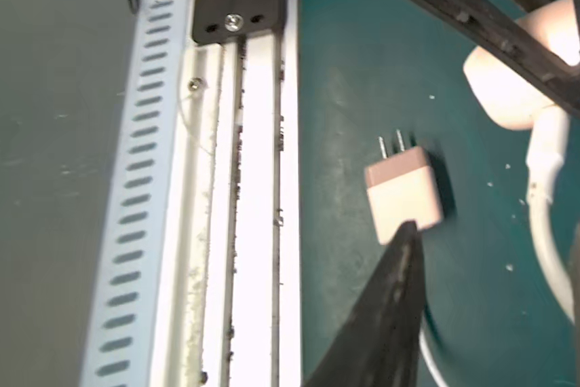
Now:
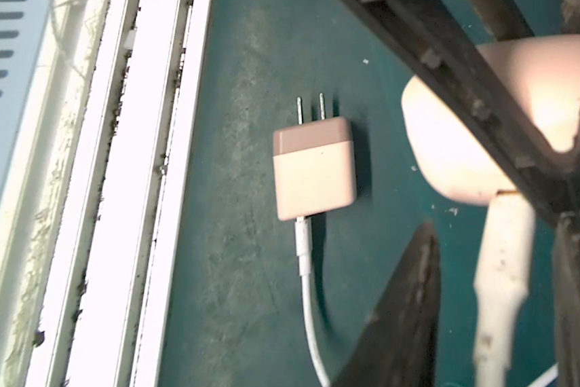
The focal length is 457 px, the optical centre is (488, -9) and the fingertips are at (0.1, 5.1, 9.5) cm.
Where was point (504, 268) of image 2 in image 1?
[547, 147]
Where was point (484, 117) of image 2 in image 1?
[510, 49]
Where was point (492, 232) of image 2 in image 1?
[537, 131]
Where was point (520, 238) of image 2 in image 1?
[557, 128]
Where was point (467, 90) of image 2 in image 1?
[493, 34]
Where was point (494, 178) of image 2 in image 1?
[535, 102]
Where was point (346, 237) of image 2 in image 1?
[442, 256]
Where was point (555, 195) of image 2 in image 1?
[577, 97]
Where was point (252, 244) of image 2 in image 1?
[361, 273]
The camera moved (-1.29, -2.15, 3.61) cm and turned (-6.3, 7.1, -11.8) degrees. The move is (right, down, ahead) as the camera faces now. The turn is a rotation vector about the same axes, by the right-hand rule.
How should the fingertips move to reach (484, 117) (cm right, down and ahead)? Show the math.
Same point in image 1: (510, 49)
Lens distortion: small
Corrected for the turn = (510, 49) rotated by (6.3, -7.1, 11.8) degrees = (447, -4)
Disparity in y = -4 - 117 = -121 px
Pixels from centre = -4 - (-9) = 5 px
Depth = (focal length * move down - pixels from centre * move ahead) / disparity = (457 * (-2.15) - 5 * 3.61) / (-121) = (-982.55 - 18.05) / (-121) = -1000.6 / (-121) = 8.3 cm
Right of the camera: about -0.1 cm
Down from the camera: about 2.1 cm
Offset = (right, down, depth) - fingertips = (-0.1, 2.1, 8.3) - (0.1, 5.1, 9.5) = (-0.2, -3.0, -1.2) cm
Would closing now pinch that exact spot? no
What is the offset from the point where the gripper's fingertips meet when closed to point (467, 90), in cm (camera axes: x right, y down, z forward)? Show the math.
Same point in image 1: (493, 34)
Lens distortion: small
Corrected for the turn = (493, 34) rotated by (6.3, -7.1, 11.8) degrees = (433, -22)
Disparity in y = -22 - 90 = -112 px
Pixels from centre = -22 - (-9) = -13 px
Depth = (focal length * move down - pixels from centre * move ahead) / disparity = (457 * (-2.15) - (-13) * 3.61) / (-112) = (-982.55 - (-46.93)) / (-112) = -935.62 / (-112) = 8.4 cm
Right of the camera = (x - centre x) * depth / focal length = (467 - 488) * 8.4 / 457 = -0.4 cm
Down from the camera = (y - centre y) * depth / focal length = (90 - (-9)) * 8.4 / 457 = 1.8 cm
Offset = (right, down, depth) - fingertips = (-0.4, 1.8, 8.4) - (0.1, 5.1, 9.5) = (-0.5, -3.3, -1.1) cm
Would closing now pinch that exact spot? no
